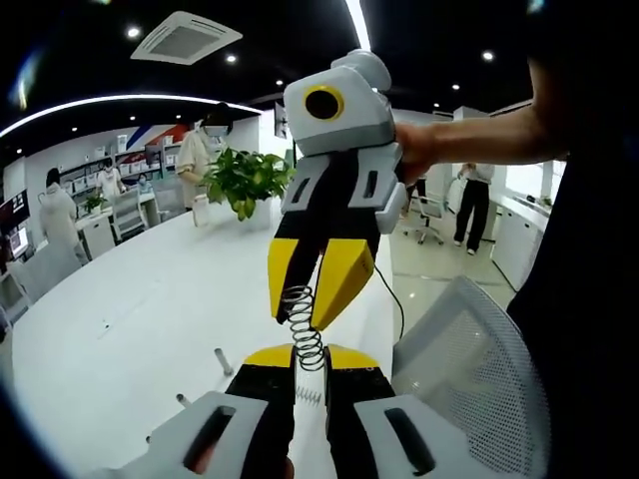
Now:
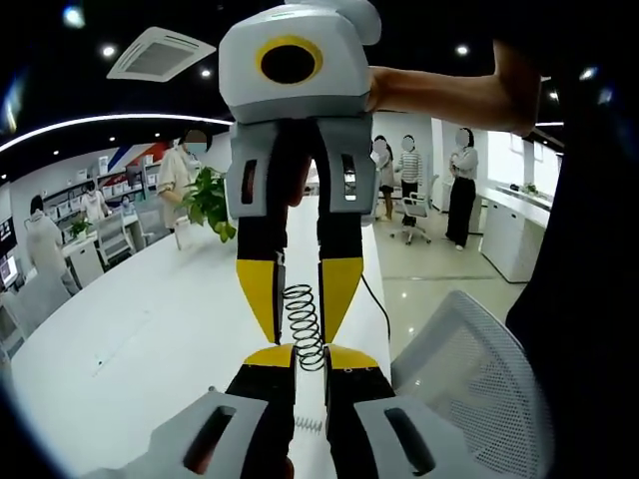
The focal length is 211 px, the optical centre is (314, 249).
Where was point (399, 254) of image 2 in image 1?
[411, 252]
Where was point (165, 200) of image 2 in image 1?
[184, 180]
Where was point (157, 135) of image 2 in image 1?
[178, 117]
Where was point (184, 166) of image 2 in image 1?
[204, 149]
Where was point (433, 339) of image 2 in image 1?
[437, 322]
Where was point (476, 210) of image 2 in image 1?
[491, 216]
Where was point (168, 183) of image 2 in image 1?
[187, 164]
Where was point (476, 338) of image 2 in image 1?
[478, 323]
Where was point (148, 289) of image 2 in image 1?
[162, 261]
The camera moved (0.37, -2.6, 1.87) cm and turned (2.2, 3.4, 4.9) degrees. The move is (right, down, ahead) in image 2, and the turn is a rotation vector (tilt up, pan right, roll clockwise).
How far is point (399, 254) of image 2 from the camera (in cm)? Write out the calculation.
In image 1: (411, 252)
Lens distortion: too large to triangulate
Estimated depth ~ 248.9 cm
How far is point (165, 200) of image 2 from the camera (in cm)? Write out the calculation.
In image 1: (184, 180)
Lens distortion: too large to triangulate
Estimated depth ~ 116.4 cm
